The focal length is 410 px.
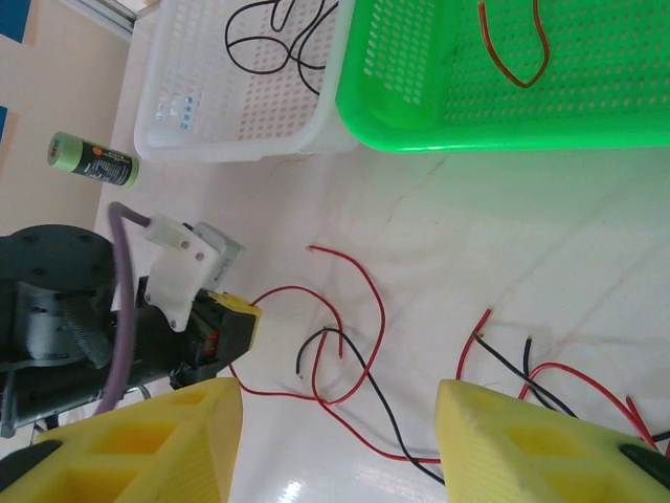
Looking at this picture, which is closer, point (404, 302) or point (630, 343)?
point (630, 343)

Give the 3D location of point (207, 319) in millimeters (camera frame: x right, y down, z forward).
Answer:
(-93, 50, 304)

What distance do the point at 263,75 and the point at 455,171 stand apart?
0.274m

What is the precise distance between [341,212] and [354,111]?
125mm

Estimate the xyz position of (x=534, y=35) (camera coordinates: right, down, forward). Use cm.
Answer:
(15.4, -16.5, 31.2)

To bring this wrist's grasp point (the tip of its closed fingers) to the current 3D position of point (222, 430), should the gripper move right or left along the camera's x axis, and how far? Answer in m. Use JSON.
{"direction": "left", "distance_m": 0.023}

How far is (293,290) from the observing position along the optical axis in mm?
414

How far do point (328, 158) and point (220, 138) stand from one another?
0.516ft

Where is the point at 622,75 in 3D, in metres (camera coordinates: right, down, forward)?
(0.195, -0.118, 0.274)

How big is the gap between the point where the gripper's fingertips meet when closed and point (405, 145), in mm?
195

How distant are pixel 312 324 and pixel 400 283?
0.099m

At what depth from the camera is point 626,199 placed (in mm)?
265

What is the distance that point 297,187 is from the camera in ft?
1.418

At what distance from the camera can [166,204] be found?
0.569m

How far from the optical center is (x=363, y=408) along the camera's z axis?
35.0 cm

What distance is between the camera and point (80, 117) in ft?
2.361

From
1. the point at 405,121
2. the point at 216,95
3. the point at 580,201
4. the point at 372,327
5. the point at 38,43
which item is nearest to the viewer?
the point at 580,201

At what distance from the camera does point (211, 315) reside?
1.002ft

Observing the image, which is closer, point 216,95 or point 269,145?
point 269,145

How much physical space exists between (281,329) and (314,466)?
129mm

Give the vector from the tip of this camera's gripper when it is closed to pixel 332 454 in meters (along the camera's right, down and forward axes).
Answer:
(-0.002, 0.144, 0.266)

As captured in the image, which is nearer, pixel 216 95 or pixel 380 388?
pixel 380 388

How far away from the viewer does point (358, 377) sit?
357mm

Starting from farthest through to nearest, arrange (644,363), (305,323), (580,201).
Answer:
1. (305,323)
2. (580,201)
3. (644,363)

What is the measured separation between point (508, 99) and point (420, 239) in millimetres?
128

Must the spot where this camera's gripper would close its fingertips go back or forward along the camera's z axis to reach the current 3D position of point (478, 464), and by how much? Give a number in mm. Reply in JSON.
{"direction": "back", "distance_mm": 26}

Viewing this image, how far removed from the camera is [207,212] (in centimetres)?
51.4
